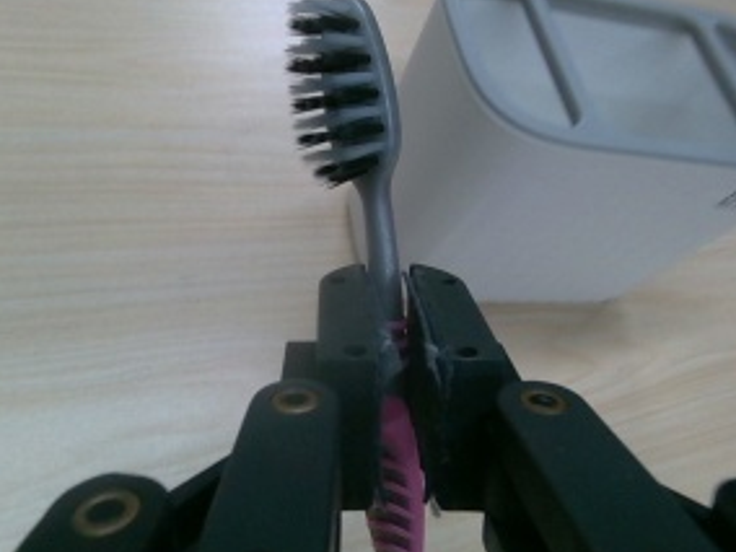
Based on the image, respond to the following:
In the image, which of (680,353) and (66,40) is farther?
(680,353)

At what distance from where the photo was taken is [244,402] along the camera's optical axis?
20.7 centimetres

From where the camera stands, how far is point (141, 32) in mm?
276

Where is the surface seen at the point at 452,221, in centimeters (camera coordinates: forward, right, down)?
(19.5, 2.8, -1.9)

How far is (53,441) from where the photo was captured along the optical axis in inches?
7.03

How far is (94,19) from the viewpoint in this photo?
269mm

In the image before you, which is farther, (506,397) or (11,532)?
(11,532)

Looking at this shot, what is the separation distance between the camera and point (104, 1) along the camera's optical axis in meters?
0.277

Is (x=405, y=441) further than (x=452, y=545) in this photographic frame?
No

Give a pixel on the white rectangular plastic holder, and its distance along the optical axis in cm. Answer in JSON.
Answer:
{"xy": [586, 211], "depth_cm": 19.5}

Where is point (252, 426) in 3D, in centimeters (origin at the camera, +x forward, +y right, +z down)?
(6.6, -1.4, 1.8)

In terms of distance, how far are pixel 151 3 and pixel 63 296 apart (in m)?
0.173

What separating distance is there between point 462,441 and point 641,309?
0.841 ft

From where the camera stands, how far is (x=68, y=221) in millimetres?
216

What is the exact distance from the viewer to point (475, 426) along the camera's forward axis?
7.9 cm

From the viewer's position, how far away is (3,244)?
0.203 metres

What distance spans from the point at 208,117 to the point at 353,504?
8.91 inches

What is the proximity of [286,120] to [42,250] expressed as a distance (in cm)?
13.0
